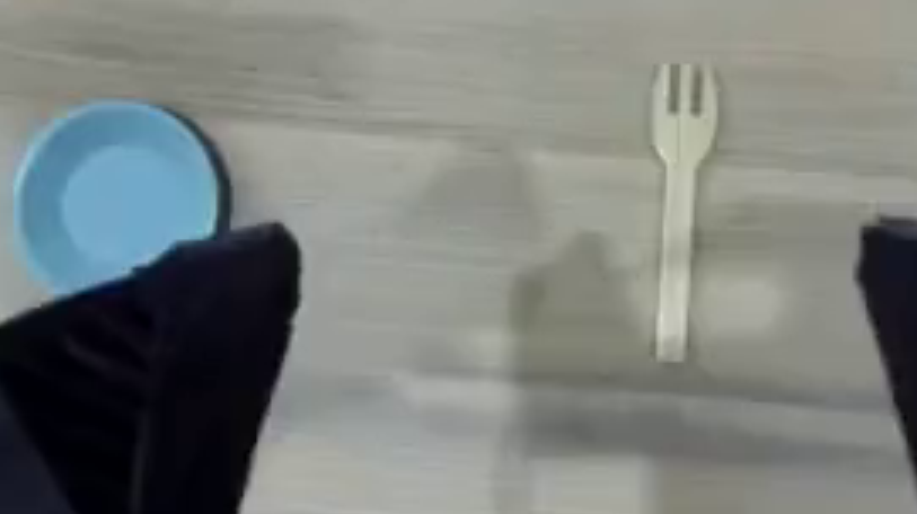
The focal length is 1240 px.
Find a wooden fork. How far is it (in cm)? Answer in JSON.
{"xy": [685, 96], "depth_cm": 47.5}
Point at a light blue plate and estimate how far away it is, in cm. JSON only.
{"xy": [123, 191], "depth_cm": 47.7}
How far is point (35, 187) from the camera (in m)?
0.472
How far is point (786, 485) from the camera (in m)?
0.464
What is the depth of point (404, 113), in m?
0.480
